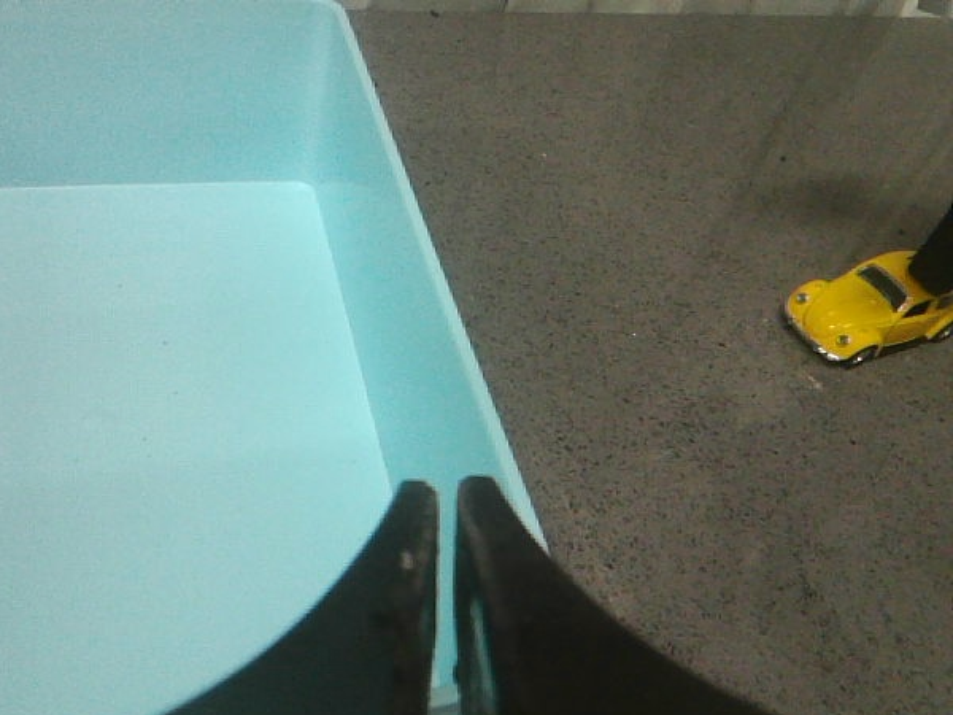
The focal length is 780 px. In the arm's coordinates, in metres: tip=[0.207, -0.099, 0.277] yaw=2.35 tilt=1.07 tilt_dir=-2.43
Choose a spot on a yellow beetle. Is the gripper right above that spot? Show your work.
Yellow beetle: pixel (869, 310)
Going straight down, the gripper lands: below the picture
Error right in the picture ~ 0.235 m
Error up in the picture ~ 0.222 m
Picture right, in the arm's axes = (cos(yaw), sin(yaw)) = (cos(2.35), sin(2.35)) = (-0.703, 0.711)
Picture up, in the arm's axes = (-sin(yaw), cos(yaw)) = (-0.711, -0.703)
Move = error right * picture right + error up * picture up = 0.235 * (-0.703, 0.711) + 0.222 * (-0.711, -0.703) = (-0.323, 0.011) m
New position = tip + move = (0.207, -0.099) + (-0.323, 0.011) = (-0.116, -0.088) m
Length of the move = sqrt((-0.323)**2 + 0.011**2) = 0.323 m
Lined up (within 0.02 m)? 0.323 >= 0.02, so no
